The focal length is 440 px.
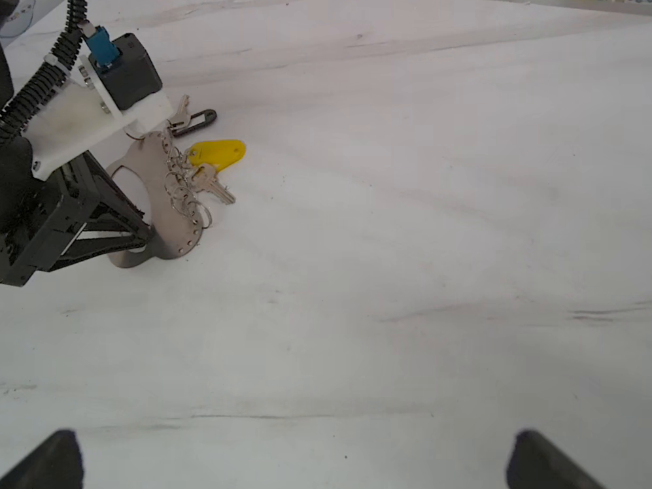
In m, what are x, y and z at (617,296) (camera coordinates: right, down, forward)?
(0.161, 0.025, 0.261)

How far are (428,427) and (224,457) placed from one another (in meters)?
0.11

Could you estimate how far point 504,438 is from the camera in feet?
0.78

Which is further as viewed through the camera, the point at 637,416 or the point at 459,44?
the point at 459,44

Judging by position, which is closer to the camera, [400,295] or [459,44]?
[400,295]

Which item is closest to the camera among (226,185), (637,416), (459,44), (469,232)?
(637,416)

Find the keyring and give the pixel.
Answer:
(155, 199)

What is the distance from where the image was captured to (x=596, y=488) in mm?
81

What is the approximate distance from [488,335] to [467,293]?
2.6 cm

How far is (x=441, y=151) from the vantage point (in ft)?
1.10

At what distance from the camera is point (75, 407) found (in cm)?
28.4

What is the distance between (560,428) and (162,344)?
0.772 feet

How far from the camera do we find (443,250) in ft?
0.96

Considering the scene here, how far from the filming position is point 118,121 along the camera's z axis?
0.24 meters

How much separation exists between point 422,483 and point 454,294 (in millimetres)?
99

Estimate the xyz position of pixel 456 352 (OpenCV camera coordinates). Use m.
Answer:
(0.072, 0.055, 0.261)

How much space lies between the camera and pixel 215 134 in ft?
1.29

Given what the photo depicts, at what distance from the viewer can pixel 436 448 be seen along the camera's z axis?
23.9 cm
